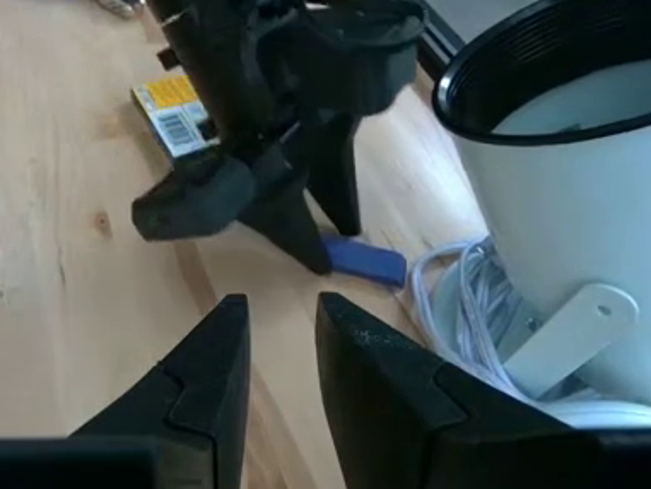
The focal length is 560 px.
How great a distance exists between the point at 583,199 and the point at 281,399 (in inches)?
6.54

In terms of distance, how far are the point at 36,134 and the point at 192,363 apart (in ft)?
1.088

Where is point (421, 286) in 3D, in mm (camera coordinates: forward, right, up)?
(333, 53, -24)

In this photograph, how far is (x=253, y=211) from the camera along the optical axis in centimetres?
29.1

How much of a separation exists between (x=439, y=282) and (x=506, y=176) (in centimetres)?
13.6

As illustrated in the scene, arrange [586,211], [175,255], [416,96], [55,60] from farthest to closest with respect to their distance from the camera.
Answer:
[416,96]
[55,60]
[175,255]
[586,211]

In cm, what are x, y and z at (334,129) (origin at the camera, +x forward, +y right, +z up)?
(32.1, 0.4, 6.6)

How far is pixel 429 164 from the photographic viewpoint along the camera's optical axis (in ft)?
1.329

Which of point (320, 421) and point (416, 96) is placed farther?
point (416, 96)

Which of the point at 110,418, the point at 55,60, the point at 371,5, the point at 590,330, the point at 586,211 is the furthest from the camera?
the point at 55,60

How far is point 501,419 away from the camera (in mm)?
66

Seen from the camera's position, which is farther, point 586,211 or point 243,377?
point 586,211

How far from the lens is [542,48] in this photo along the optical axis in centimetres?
25.3

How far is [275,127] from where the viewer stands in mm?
281

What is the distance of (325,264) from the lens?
0.327m

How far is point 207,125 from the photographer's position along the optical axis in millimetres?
363

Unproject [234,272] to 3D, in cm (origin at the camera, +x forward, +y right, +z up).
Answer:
(31.7, -5.3, -1.6)

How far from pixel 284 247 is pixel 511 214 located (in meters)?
0.137

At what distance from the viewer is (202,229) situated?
0.795 feet

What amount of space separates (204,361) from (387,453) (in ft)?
0.092

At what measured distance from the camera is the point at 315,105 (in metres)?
0.271

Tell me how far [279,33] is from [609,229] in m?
0.161

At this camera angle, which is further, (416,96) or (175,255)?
(416,96)
